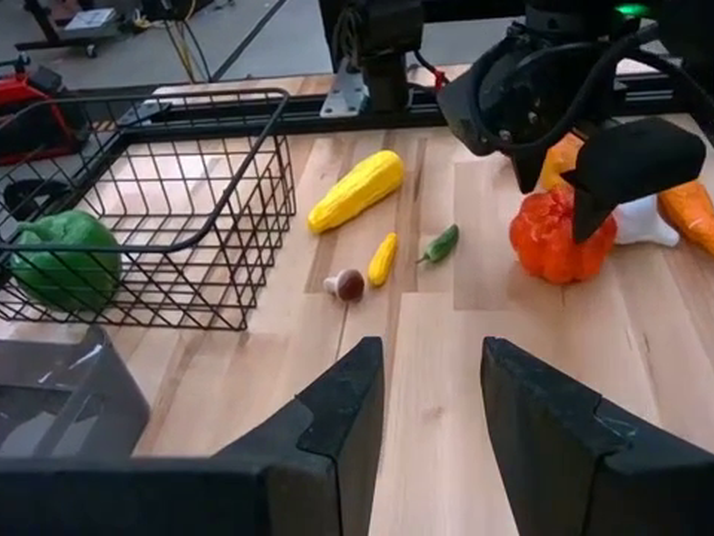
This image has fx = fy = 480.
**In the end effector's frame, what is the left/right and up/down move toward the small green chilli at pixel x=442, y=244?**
Go 3.6 cm right and 6.9 cm down.

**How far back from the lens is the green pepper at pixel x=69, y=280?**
39.9 cm.

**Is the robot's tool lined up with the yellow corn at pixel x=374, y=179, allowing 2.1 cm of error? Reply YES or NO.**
NO.

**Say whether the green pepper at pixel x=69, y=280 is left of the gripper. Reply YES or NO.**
YES.

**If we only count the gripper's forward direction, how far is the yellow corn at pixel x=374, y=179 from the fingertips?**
About 39.3 cm, forward only.

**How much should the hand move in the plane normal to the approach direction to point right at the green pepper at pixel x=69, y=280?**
It's 27.9 cm left and 8.7 cm down.

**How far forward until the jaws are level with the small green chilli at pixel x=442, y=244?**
Around 31.8 cm to go.

